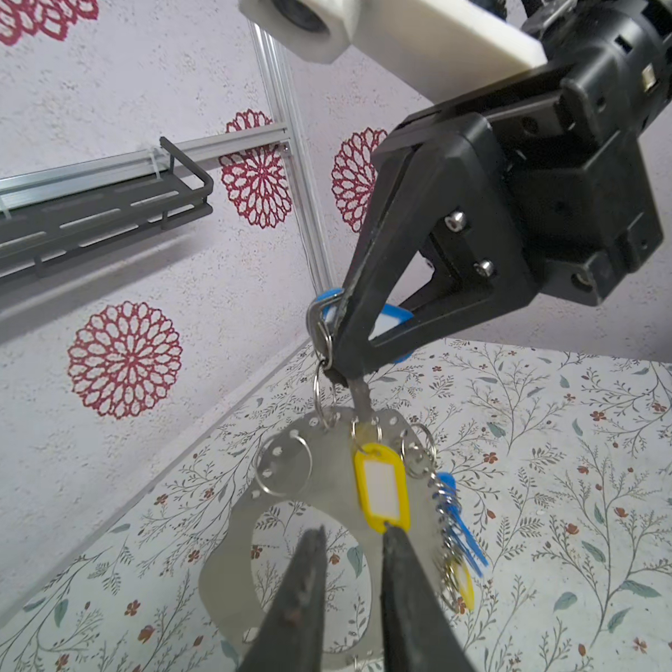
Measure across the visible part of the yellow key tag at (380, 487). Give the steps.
Real size ≈ 2.0 cm
Opposite edges: (357, 490), (406, 484)
Apparent size = √((406 - 357)² + (490 - 484)²) = 49 px
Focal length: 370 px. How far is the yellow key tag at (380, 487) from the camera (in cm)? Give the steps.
Distance from the camera = focal length × real size / apparent size = 370 × 2.0 / 49 = 15.1 cm
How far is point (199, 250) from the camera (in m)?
0.671
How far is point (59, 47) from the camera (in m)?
0.478
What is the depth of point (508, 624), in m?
0.339
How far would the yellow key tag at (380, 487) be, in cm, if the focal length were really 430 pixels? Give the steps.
Distance from the camera = focal length × real size / apparent size = 430 × 2.0 / 49 = 17.6 cm
